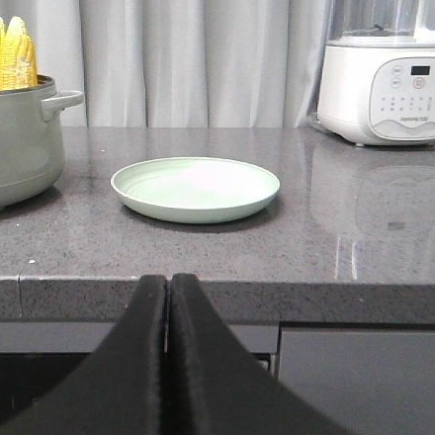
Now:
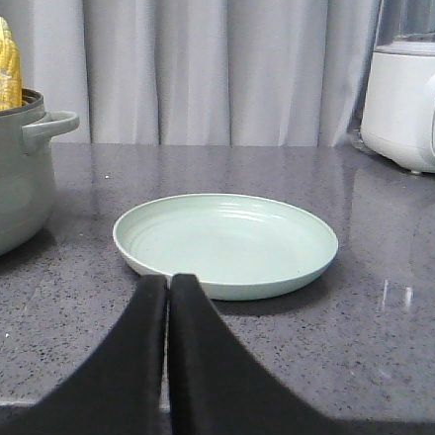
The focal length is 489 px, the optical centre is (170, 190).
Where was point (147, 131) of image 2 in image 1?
[136, 116]
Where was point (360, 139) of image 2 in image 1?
[317, 120]
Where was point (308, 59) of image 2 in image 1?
[273, 52]
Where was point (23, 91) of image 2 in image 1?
[37, 76]
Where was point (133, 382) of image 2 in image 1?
on the gripper
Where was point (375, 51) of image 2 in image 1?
[327, 45]
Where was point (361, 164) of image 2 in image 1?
[318, 141]
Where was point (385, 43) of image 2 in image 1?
[334, 37]
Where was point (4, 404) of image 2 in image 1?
[42, 279]
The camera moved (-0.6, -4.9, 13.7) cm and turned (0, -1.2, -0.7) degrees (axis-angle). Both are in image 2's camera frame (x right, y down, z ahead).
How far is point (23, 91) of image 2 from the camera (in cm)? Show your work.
Match in image 1: (37, 76)
Lens distortion: small
With the camera's turn undone = (37, 76) rotated by (0, 1.2, 0.7) degrees = (49, 75)
Disparity in x = 49 - 23 = 26 px
Pixels from centre = 49 - 170 = -121 px
Depth = (focal length * move right - pixels from centre * move ahead) / disparity = (489 * (-0.6) - (-121) * 13.7) / 26 = (-293.4 - (-1657.7)) / 26 = 1364.3 / 26 = 52.5 cm
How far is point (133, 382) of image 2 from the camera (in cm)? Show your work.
Match in image 1: it moves with the camera, so can't triangulate
Depth by eye ~ 7.3 cm
